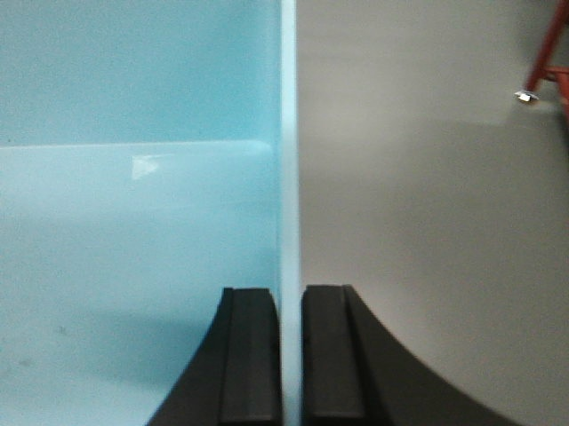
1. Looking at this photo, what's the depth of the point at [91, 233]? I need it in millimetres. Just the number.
294
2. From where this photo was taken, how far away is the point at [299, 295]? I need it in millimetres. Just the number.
108
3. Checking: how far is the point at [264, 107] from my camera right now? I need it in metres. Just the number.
0.330
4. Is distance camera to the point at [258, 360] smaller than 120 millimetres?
yep
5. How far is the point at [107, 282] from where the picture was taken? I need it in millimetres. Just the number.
266
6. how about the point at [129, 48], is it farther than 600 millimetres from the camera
nope
